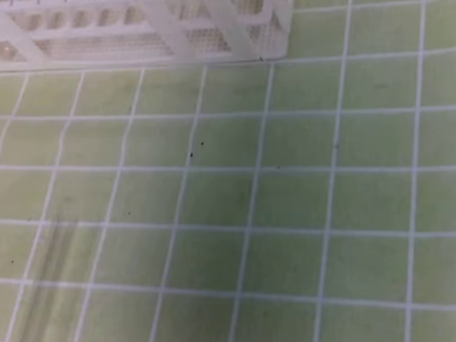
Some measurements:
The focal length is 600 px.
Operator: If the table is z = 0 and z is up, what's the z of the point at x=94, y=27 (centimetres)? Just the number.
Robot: 3.9
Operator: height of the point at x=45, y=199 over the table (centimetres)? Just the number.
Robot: 0.0
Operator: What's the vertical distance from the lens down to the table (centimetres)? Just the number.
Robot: 31.2
